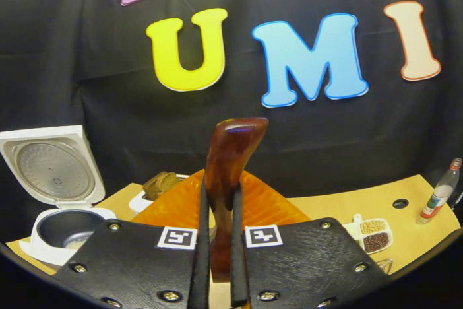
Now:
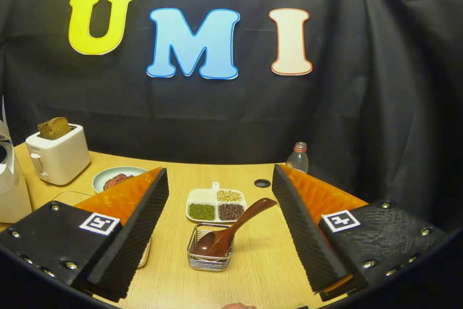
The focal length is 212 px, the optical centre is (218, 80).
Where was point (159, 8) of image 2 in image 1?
[261, 24]
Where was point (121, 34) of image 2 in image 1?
[222, 61]
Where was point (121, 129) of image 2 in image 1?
hidden
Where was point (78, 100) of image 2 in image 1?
[180, 143]
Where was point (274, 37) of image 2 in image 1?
[397, 38]
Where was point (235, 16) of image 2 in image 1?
[352, 19]
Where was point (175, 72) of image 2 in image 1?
[297, 98]
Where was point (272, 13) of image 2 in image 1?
[387, 10]
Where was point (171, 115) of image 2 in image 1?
[300, 147]
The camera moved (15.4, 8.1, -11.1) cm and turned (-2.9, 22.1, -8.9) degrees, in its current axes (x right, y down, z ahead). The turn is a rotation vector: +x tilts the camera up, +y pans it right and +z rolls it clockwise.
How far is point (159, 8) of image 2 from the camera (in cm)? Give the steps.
Same point in image 1: (261, 24)
Lens distortion: too large to triangulate
Depth by eye ≈ 78.7 cm
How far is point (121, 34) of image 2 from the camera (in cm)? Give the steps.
Same point in image 1: (222, 61)
Lens distortion: too large to triangulate
Depth by eye ≈ 77.8 cm
